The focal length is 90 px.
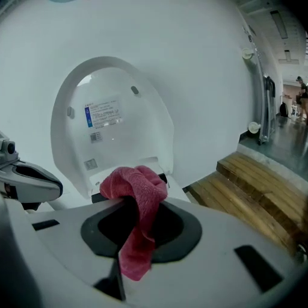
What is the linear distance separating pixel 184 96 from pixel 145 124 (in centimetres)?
30.9

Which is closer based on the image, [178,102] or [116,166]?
[116,166]

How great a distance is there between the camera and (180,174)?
2.268 feet

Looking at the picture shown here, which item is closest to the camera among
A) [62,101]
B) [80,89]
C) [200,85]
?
[62,101]

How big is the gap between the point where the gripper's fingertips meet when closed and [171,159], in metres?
0.268

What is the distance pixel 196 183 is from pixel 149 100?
784 millimetres

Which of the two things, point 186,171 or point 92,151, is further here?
point 186,171

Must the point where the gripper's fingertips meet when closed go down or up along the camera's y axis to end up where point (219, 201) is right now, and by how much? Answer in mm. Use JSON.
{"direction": "down", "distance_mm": 310}

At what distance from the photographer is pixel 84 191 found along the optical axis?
0.304 metres

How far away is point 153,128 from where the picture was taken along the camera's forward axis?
0.355m

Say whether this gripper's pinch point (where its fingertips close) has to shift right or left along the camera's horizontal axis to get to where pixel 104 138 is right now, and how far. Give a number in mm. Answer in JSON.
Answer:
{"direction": "left", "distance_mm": 166}

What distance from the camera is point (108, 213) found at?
0.059m

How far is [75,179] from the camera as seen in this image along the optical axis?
27.7cm

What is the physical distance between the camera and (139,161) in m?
0.374

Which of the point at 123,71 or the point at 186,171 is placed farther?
the point at 186,171

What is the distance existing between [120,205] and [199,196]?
787 mm

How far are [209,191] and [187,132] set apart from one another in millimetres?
531

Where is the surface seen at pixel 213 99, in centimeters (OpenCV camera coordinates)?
(42.4, -36.7, 52.1)

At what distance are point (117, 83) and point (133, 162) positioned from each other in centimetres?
33.1

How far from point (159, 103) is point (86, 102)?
11.01 inches

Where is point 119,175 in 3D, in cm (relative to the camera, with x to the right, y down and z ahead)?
(-4.3, 2.7, 10.4)

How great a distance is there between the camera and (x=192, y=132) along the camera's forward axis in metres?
0.566

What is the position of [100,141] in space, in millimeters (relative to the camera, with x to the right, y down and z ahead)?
(-204, -50, 310)

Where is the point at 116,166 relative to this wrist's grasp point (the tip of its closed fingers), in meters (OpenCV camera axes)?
(-0.130, 0.001, 0.240)

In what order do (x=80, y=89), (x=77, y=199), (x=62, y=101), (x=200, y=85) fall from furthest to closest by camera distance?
(x=77, y=199), (x=200, y=85), (x=80, y=89), (x=62, y=101)

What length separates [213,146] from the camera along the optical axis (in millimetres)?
699

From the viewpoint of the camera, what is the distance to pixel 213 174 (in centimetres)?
82.6
